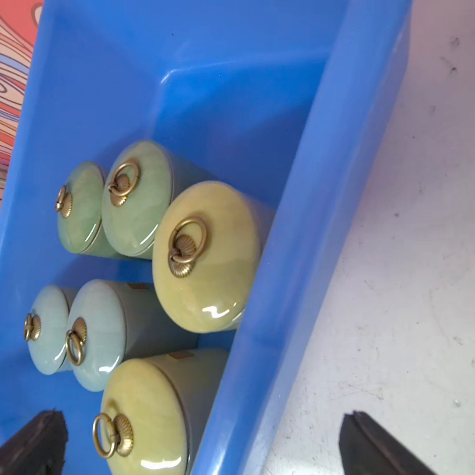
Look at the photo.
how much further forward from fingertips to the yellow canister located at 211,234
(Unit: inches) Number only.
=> 2.9
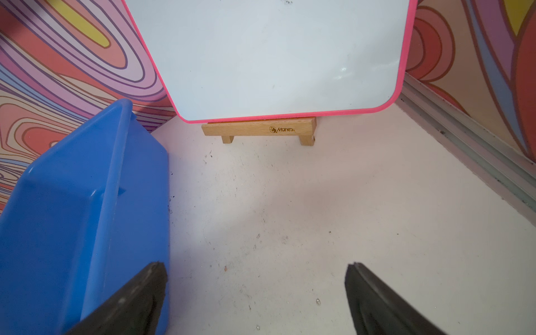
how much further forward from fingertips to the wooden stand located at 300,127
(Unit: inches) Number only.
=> 7.4
